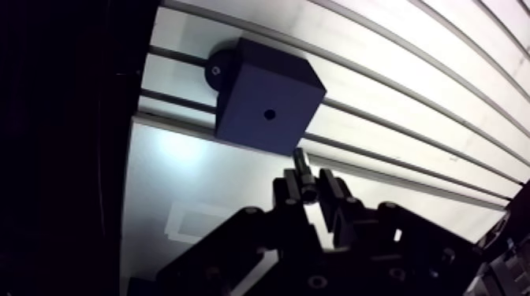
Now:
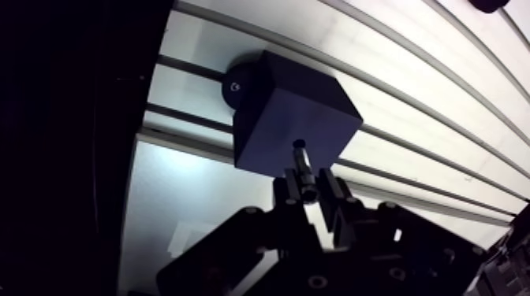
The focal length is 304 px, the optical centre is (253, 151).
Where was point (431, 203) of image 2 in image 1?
[417, 183]
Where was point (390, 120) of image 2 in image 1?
[365, 99]
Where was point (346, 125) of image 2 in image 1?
[312, 98]
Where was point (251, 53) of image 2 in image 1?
[229, 40]
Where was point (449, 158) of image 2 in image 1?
[430, 137]
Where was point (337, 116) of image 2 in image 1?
[302, 88]
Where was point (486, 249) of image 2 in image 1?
[482, 234]
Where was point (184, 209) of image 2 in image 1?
[177, 188]
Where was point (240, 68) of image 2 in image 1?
[220, 54]
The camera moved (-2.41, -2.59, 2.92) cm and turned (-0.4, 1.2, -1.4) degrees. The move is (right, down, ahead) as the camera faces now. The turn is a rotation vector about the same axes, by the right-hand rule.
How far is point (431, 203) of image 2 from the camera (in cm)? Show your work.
Match in image 1: (417, 183)
Lens distortion: too large to triangulate
Depth: about 40.9 cm
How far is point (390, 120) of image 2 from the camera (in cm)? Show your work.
Match in image 1: (365, 99)
Lens distortion: too large to triangulate
Depth: about 30.3 cm
